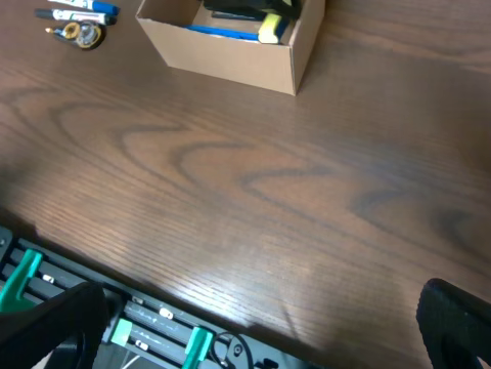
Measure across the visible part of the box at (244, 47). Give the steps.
True size ≈ 19.8 cm
Edges: (157, 47), (311, 47)
Size in pixels = 311 - 157 = 154 px
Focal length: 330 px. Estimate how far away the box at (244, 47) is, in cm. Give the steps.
Distance from the camera = focal length * true size / size in pixels = 330 * 19.8 / 154 = 42.4 cm
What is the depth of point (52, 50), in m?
0.517
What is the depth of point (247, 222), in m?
0.397
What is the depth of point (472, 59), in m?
0.415
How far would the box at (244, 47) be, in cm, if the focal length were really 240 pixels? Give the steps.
Distance from the camera = focal length * true size / size in pixels = 240 * 19.8 / 154 = 30.9 cm
